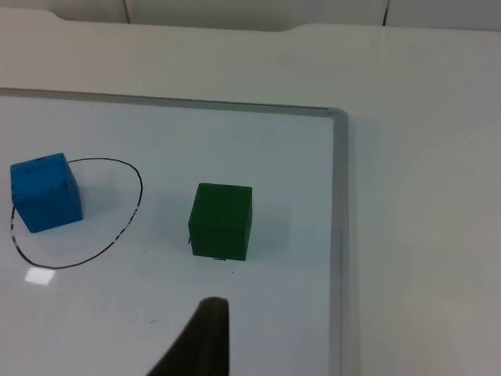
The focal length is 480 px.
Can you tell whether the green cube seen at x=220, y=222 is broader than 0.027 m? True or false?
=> True
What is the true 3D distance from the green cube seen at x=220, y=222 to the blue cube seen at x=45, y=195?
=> My estimate is 16 cm.
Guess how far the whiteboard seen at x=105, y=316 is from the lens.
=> 40 cm.
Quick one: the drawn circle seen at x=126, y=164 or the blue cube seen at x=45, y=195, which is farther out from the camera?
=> I think the drawn circle.
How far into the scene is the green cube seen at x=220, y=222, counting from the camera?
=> I'd estimate 39 cm.
